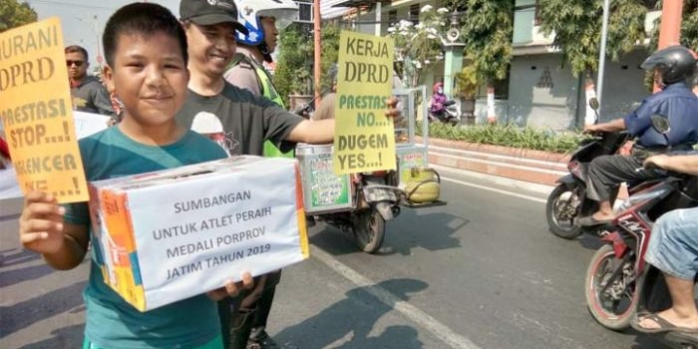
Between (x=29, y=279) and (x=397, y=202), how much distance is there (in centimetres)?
312

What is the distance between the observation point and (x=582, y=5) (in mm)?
12586

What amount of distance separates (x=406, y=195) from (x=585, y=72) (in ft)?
35.8

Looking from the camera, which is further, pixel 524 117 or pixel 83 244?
pixel 524 117

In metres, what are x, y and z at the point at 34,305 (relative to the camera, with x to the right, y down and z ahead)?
(-2.22, 0.93, 3.89)

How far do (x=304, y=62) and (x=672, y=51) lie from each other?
2137cm

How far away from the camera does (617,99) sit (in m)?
15.7

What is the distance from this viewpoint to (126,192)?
1.24 metres

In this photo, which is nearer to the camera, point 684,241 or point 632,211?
point 684,241

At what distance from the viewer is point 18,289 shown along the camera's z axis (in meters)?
4.25

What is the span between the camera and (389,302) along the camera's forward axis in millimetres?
3846

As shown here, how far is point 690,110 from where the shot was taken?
440 cm

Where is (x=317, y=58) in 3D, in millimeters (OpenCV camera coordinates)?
(-869, -3213, 15250)

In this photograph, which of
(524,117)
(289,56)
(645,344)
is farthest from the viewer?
(289,56)

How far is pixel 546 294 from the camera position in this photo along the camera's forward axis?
4.01 m

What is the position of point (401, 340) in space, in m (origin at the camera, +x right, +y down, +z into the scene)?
(0.31, 0.99, 3.27)

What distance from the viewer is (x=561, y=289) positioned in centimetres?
411

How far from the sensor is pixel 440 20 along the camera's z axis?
16.9 meters

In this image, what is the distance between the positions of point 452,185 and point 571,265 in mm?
3664

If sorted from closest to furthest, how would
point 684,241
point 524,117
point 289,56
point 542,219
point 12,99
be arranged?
point 12,99 → point 684,241 → point 542,219 → point 524,117 → point 289,56

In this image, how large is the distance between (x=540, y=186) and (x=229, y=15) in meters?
6.73

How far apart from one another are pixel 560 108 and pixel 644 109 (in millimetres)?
13340
